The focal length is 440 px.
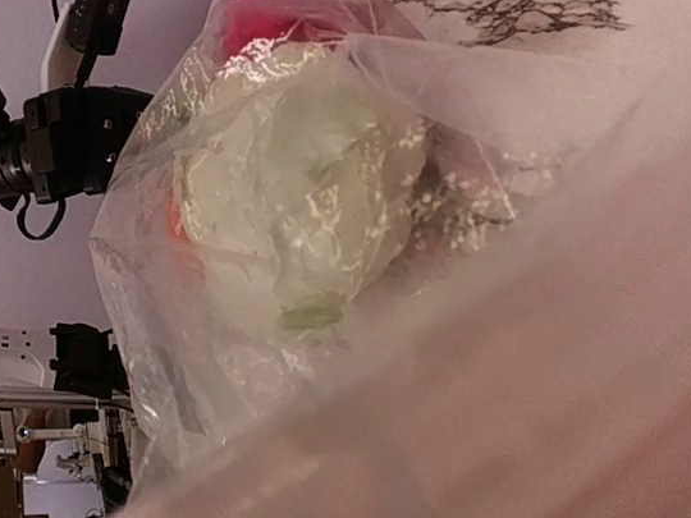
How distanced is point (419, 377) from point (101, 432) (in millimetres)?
1432

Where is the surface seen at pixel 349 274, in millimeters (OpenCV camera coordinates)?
(1, 5, 146)

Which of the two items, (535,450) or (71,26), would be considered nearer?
(535,450)

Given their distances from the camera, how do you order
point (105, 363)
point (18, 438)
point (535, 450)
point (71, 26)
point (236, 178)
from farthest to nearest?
point (18, 438) > point (105, 363) > point (71, 26) > point (236, 178) > point (535, 450)

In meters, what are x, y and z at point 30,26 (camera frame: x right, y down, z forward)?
(-0.448, -0.324, 0.451)

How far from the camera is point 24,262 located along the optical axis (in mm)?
593

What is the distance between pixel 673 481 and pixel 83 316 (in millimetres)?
814

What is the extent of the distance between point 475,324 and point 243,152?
0.330ft

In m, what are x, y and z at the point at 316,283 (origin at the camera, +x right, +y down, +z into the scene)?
(-0.010, 0.008, 0.148)

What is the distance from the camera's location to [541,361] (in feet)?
0.42

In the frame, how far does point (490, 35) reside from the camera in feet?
0.48

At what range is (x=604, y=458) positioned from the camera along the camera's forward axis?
10.5 cm

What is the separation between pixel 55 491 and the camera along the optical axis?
9.363ft

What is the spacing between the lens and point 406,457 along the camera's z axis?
16.5 cm

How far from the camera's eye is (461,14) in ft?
0.52

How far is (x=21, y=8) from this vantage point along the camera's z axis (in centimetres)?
43.2

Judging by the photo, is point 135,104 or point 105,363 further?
point 105,363

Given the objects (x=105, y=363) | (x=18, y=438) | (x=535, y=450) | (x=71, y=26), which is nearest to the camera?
(x=535, y=450)

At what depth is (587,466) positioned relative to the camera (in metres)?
0.11

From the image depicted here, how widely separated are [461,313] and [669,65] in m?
0.11

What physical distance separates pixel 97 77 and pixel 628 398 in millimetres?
685

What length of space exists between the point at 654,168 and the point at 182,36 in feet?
2.13
